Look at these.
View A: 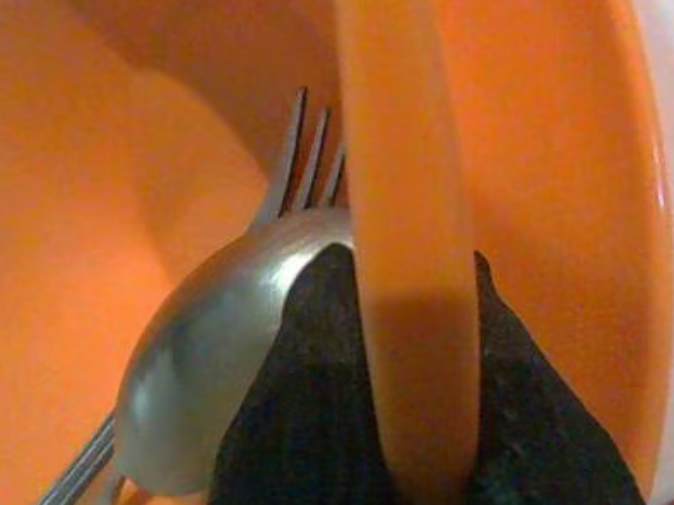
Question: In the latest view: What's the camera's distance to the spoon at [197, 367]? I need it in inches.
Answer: 4.8 inches

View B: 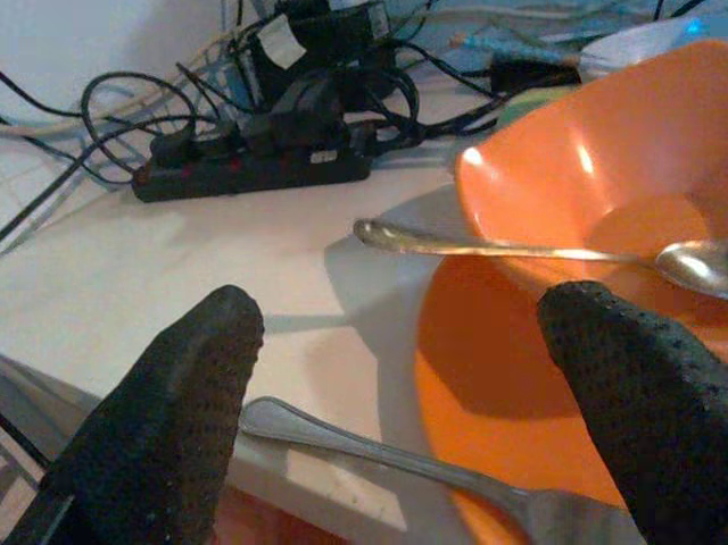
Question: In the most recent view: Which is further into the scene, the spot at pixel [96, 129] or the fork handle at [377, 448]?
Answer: The spot at pixel [96, 129]

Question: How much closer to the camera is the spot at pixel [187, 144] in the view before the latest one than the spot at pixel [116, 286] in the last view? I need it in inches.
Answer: 6.4 inches

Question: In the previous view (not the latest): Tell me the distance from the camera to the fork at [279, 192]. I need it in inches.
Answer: 6.2 inches

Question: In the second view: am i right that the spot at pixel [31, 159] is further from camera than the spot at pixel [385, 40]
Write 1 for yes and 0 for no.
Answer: 0

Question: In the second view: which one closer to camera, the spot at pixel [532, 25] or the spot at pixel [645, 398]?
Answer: The spot at pixel [645, 398]

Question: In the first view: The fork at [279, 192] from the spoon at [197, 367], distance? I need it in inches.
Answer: 1.9 inches

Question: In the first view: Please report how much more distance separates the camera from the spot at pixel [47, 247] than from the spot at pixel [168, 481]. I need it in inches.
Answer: 2.5 inches

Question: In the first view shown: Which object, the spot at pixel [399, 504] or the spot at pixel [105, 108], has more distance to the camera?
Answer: The spot at pixel [105, 108]

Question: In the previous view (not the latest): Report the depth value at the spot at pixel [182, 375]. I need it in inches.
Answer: 4.9 inches

